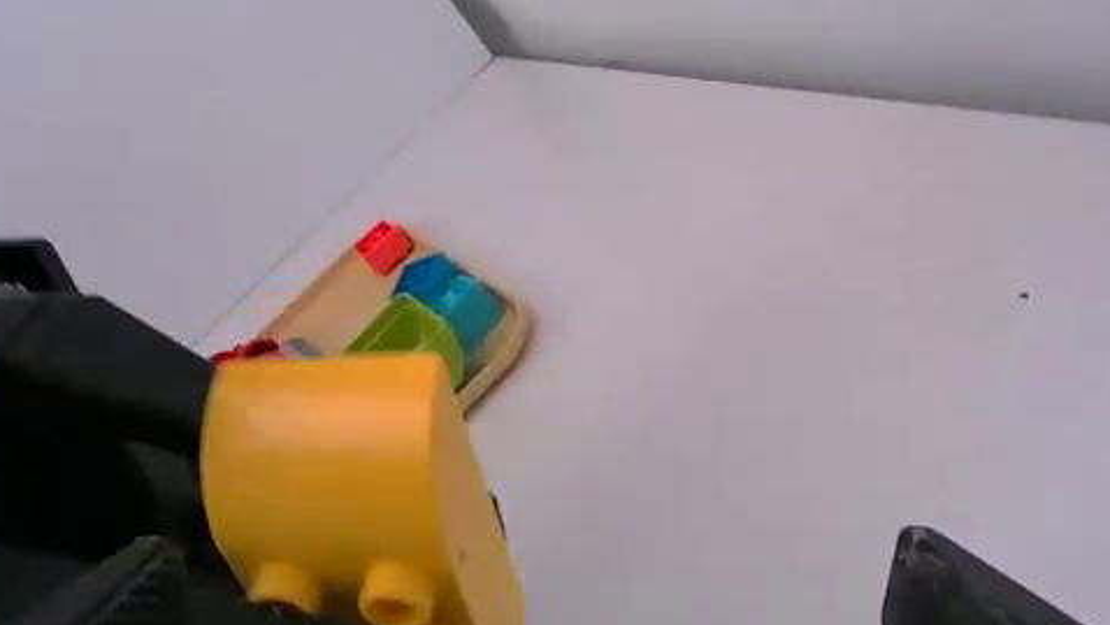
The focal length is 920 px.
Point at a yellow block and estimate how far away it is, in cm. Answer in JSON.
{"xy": [342, 482], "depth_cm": 11.6}
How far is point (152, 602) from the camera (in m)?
0.087
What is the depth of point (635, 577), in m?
0.339
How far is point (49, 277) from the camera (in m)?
0.172
